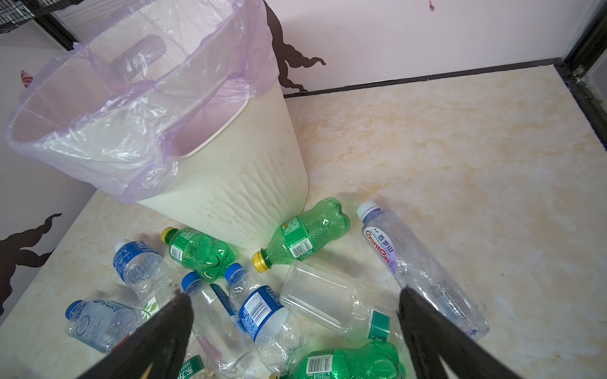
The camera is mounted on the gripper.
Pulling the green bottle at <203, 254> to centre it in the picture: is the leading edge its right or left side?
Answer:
right
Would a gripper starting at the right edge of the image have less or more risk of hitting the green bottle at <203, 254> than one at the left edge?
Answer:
less
